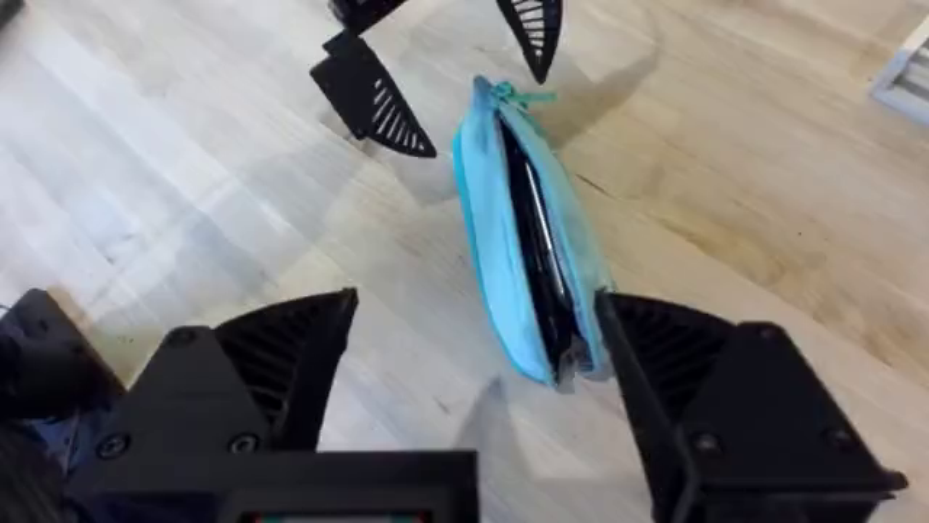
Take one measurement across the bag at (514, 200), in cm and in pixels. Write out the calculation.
True size ≈ 21.1 cm
Opposite edges: (473, 85), (575, 366)
Size in the image = √((575 − 473)² + (366 − 85)²) = 299 px
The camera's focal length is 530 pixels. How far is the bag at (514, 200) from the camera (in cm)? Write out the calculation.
Distance = focal length × true size / size in the image = 530 × 21.1 / 299 = 37.4 cm
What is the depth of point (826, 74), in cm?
42.5
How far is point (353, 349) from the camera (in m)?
0.42
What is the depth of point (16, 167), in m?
0.57
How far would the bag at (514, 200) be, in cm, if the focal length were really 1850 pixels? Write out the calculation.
Distance = focal length × true size / size in the image = 1850 × 21.1 / 299 = 130.6 cm
